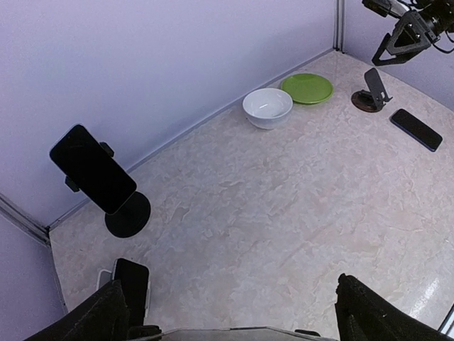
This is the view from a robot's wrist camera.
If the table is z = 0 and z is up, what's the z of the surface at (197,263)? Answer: Its height is 0 mm.
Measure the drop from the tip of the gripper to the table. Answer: The drop is 318 mm.
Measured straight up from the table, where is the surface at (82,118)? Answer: It's 183 mm up.
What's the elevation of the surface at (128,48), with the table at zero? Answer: Its height is 265 mm.
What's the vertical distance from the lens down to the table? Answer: It's 422 mm up.
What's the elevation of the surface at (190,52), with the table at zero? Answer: Its height is 188 mm.
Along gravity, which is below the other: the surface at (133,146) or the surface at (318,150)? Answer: It's the surface at (318,150).
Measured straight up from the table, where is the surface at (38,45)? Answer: Its height is 374 mm.
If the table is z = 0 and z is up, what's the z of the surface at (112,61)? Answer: It's 258 mm up.
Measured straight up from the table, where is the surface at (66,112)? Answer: It's 216 mm up.
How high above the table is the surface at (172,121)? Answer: It's 36 mm up.
